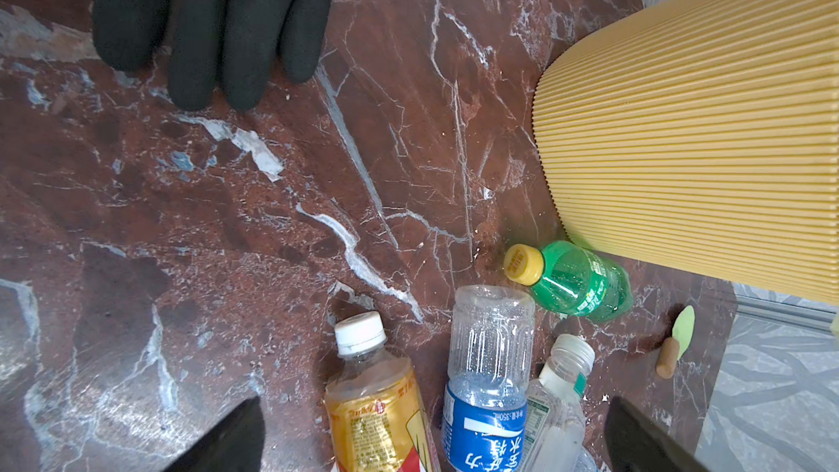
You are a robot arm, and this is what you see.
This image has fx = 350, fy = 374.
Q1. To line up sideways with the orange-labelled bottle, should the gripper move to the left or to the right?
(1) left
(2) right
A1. 1

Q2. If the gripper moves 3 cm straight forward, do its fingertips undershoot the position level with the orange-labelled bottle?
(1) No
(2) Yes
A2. 2

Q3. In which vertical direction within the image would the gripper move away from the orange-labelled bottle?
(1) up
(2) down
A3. 1

